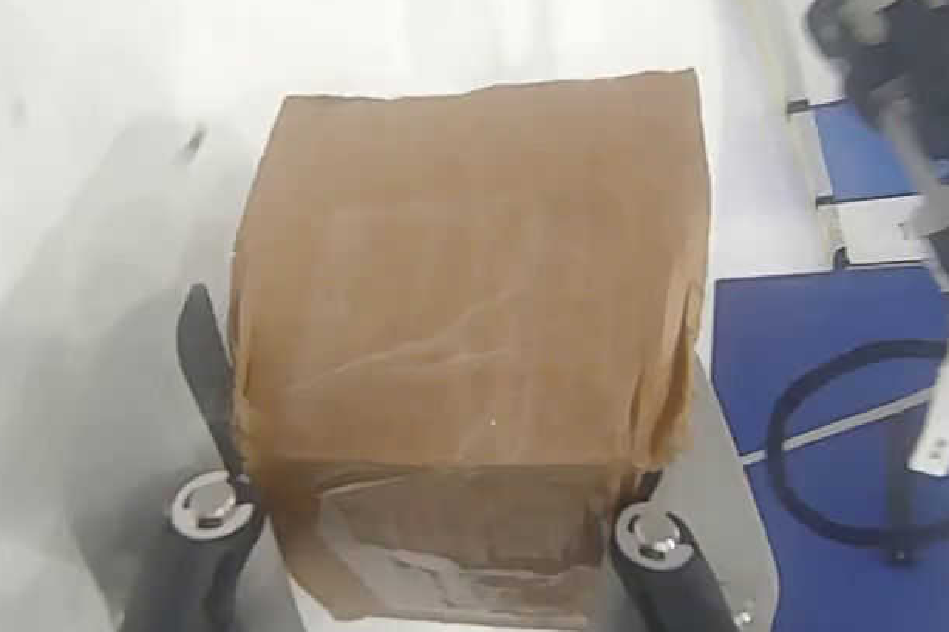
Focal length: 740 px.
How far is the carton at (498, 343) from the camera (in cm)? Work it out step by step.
Real size ≈ 7.1 cm
Edges: (230, 328), (696, 354)
Size in the image = sqrt((696 - 230)^2 + (354 - 328)^2) = 467 px
Depth = focal length * real size / size in the image = 740 * 7.1 / 467 = 11.3 cm
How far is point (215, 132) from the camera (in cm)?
18.8
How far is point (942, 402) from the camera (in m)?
0.194
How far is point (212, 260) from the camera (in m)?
0.187
